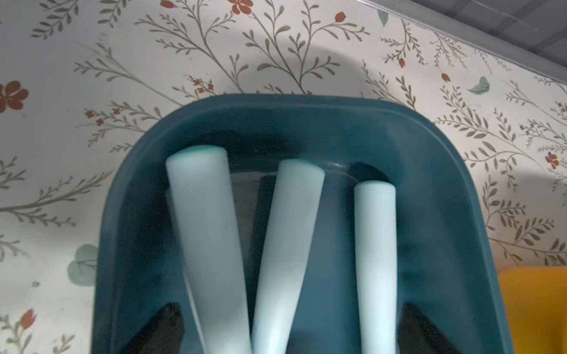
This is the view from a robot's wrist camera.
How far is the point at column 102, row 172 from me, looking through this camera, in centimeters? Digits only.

15.9

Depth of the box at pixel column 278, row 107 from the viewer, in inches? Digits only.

4.9

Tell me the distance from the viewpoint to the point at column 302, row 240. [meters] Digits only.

0.150

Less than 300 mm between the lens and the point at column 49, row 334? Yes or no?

Yes.

